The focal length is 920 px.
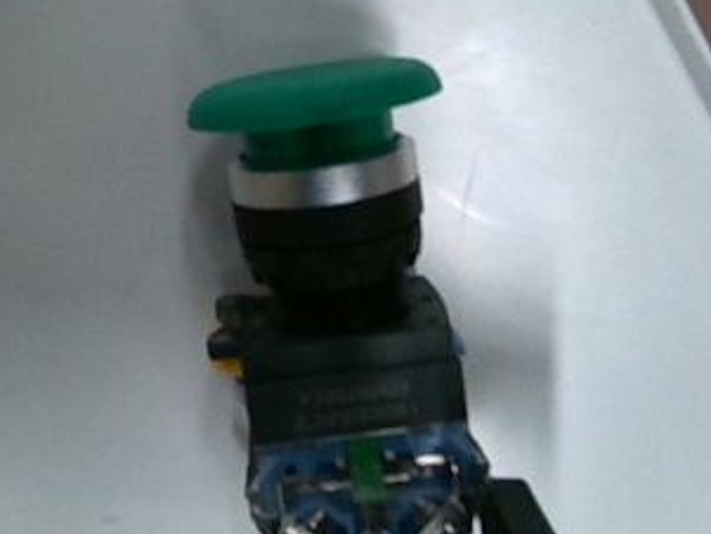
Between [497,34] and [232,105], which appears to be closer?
[232,105]

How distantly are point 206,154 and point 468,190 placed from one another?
0.155ft

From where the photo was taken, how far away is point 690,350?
17.7 centimetres

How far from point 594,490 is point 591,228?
1.94 inches

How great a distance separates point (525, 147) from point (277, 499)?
74 mm

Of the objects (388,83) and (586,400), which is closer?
(388,83)

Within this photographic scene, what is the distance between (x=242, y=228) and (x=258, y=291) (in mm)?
28

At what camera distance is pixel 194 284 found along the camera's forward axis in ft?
0.54

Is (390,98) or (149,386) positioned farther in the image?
(149,386)

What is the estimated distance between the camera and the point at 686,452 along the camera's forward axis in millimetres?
181

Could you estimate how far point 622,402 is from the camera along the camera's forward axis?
0.18 m

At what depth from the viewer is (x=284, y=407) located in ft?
0.46

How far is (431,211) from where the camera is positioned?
16.6 centimetres

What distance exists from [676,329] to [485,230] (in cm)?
4.1

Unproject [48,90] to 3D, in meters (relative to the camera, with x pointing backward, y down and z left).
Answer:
(-0.155, -0.031, 0.054)

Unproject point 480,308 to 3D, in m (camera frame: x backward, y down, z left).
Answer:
(-0.169, 0.007, -0.022)

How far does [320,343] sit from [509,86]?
0.06 m

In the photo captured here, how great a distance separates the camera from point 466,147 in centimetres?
16.3

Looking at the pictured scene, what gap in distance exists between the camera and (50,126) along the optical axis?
0.512ft

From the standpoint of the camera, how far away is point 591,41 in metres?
0.16

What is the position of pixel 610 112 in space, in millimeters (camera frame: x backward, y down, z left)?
(-165, -28, -45)
